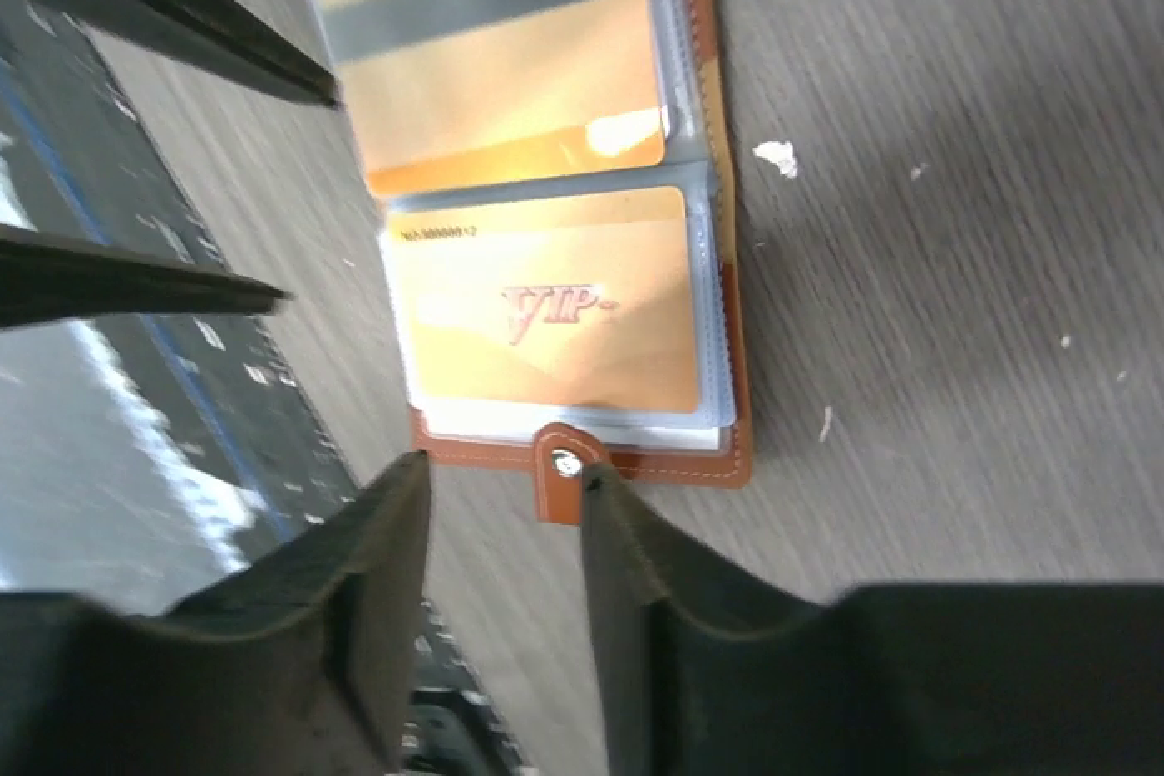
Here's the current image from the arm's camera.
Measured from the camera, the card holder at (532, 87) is 16.2 centimetres away.
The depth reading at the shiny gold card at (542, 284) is 18.2 centimetres.
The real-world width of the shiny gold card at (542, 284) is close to 5.3 centimetres.
